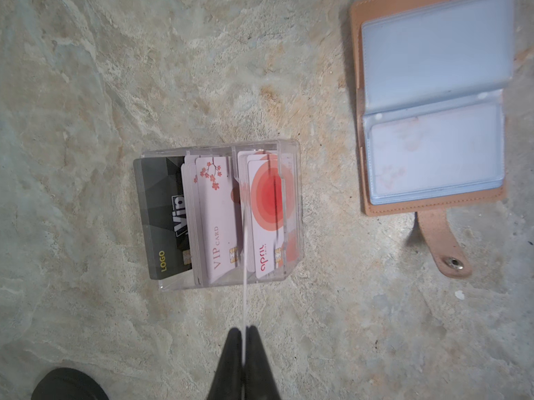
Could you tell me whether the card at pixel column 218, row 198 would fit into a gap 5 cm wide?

Yes

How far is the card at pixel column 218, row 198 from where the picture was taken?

I'd estimate 6.7 in.

